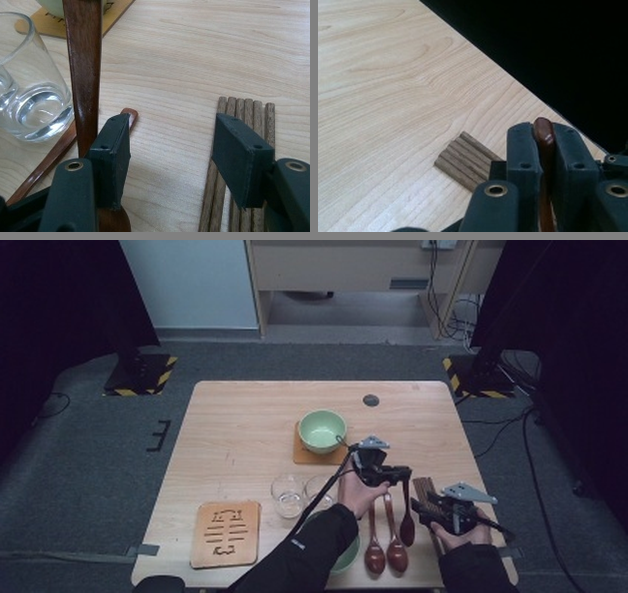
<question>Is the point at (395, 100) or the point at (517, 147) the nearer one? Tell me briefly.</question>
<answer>The point at (517, 147) sits closer.</answer>
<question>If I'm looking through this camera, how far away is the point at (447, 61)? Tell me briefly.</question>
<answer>About 33.2 cm from the camera.</answer>
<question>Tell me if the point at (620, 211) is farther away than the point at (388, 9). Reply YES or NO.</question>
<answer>NO</answer>
